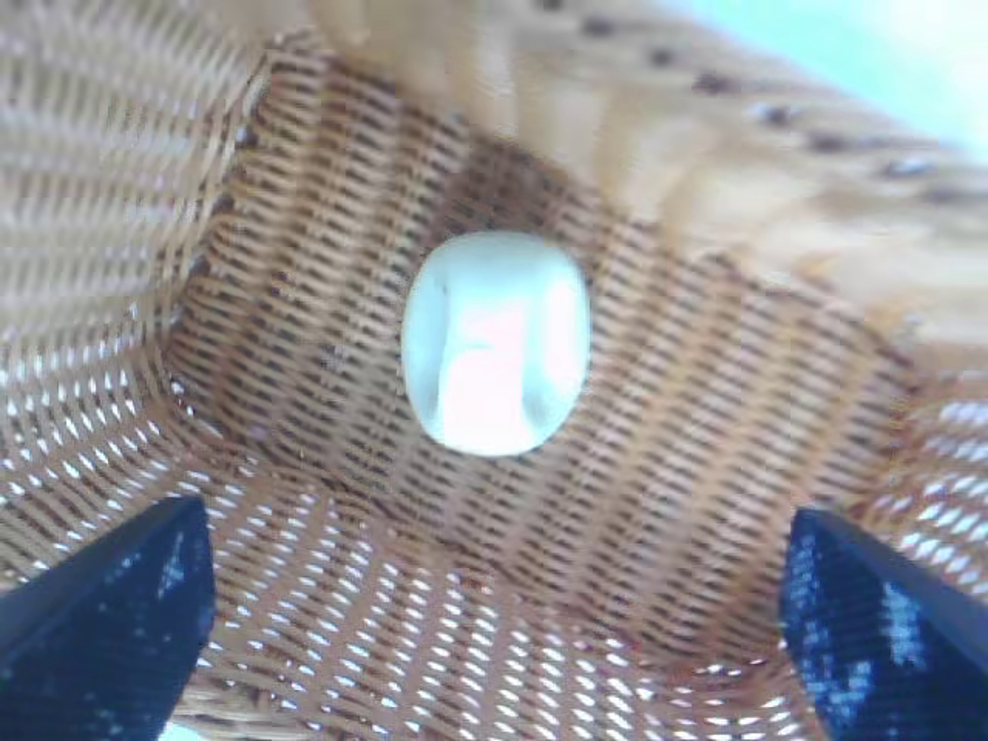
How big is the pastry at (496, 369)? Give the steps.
True span ≈ 6.3 cm
Opposite edges: (496, 232), (496, 456)
Apparent span = 456 − 232 = 224 px
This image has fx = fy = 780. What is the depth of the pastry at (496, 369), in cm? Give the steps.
Depth = focal length × true span ÷ apparent span = 780 × 6.3 ÷ 224 = 21.9 cm
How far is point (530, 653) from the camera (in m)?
0.24
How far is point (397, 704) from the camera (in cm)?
21.1
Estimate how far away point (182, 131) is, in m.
0.22
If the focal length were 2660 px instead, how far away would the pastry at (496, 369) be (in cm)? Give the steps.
Depth = focal length × true span ÷ apparent span = 2660 × 6.3 ÷ 224 = 74.8 cm
